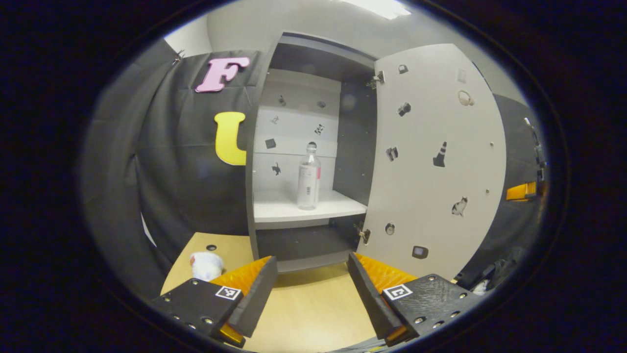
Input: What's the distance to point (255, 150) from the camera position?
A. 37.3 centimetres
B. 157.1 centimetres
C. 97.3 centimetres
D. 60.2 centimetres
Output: D
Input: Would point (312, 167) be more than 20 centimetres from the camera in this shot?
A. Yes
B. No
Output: A
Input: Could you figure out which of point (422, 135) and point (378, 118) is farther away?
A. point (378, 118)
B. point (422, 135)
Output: A
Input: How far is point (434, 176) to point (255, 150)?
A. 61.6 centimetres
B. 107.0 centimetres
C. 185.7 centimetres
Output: A
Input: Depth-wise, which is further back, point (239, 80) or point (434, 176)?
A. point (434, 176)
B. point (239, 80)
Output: B
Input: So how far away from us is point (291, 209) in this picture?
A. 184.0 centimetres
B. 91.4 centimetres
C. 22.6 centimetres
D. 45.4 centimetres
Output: D
